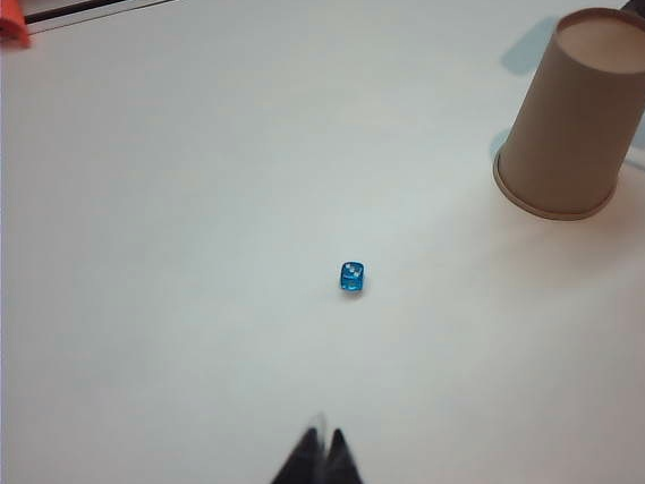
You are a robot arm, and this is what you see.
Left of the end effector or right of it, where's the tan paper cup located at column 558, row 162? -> Right
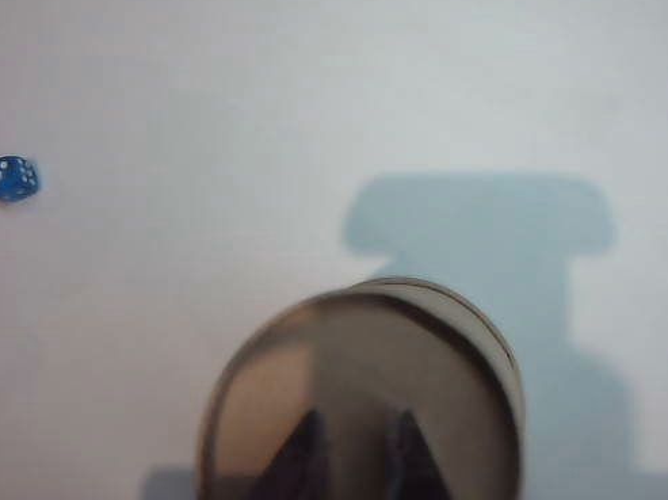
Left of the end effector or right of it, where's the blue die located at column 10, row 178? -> Left
